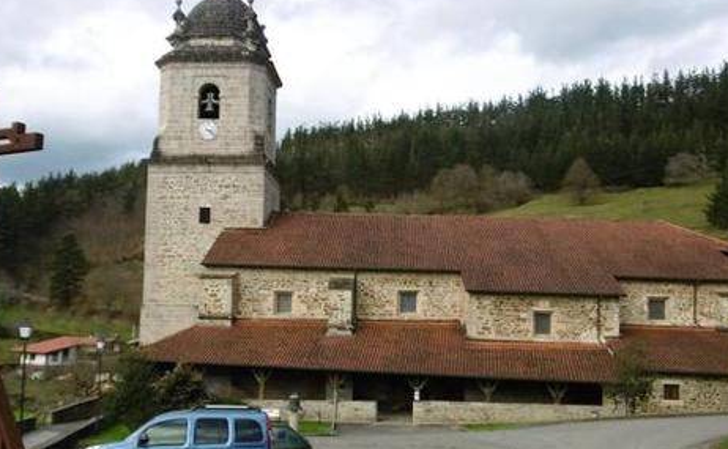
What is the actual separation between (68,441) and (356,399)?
40.4ft

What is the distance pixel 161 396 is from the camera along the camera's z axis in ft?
80.5

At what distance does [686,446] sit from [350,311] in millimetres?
13607

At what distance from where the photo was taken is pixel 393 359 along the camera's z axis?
98.4 feet

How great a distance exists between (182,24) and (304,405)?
18.0 metres

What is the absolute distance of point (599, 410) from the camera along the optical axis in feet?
95.8

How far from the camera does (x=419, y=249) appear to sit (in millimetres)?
35297

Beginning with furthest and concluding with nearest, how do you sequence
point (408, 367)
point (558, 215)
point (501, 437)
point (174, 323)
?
point (558, 215), point (174, 323), point (408, 367), point (501, 437)

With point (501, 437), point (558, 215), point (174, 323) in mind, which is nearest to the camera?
point (501, 437)

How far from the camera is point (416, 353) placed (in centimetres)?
3055

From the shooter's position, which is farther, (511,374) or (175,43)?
(175,43)

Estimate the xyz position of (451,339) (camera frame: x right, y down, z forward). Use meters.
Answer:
(3.29, 4.34, 31.97)

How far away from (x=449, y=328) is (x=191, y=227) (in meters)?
11.7

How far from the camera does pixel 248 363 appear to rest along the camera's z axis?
29.5m

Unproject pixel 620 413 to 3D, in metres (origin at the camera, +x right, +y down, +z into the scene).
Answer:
(8.77, 6.49, 29.19)

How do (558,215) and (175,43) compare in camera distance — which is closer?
(175,43)

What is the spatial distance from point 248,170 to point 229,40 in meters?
5.82

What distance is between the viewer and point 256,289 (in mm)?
33562

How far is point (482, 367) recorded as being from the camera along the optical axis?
97.0ft

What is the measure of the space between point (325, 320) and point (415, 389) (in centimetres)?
537

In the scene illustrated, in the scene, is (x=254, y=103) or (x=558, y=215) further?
(x=558, y=215)

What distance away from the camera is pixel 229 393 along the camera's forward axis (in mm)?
30624

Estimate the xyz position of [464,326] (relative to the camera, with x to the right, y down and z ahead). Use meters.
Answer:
(3.88, 3.98, 32.94)
